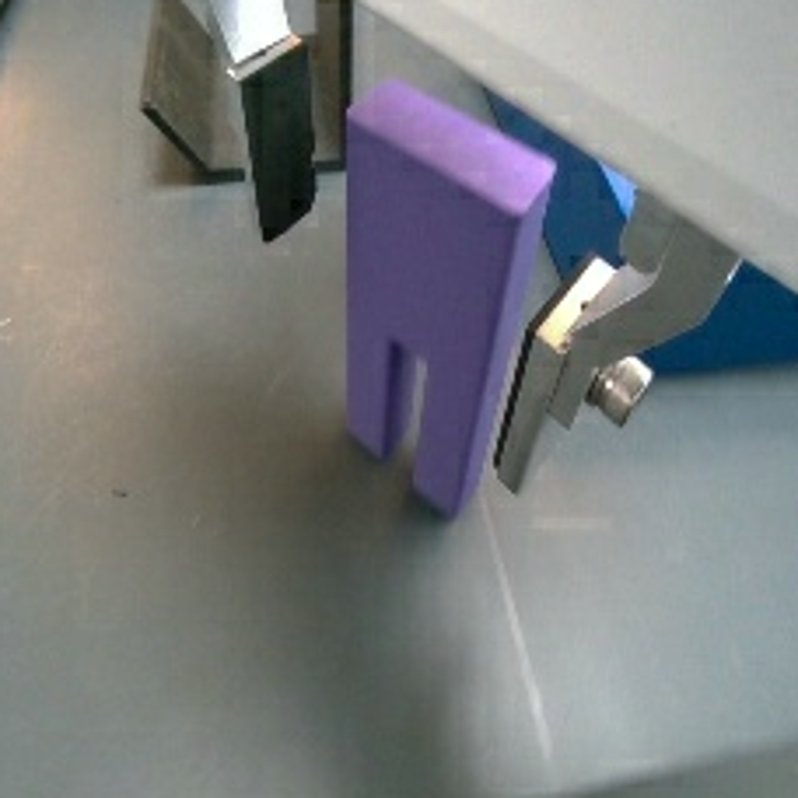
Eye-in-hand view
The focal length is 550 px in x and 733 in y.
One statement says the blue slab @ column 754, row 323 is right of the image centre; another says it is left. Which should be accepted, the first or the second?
the first
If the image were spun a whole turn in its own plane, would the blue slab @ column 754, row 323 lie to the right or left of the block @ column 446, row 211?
right
